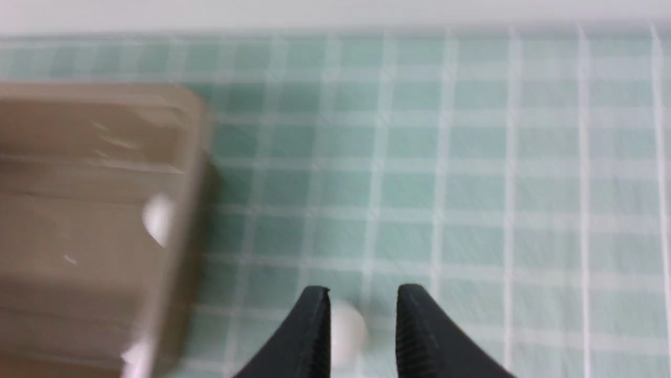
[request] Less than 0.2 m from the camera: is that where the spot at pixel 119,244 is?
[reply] no
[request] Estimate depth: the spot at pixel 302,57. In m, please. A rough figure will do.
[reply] Maybe 0.41 m.
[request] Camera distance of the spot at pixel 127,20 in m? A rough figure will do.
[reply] Close to 0.42 m.
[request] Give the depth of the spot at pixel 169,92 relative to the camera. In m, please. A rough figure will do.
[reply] 0.31 m from the camera.
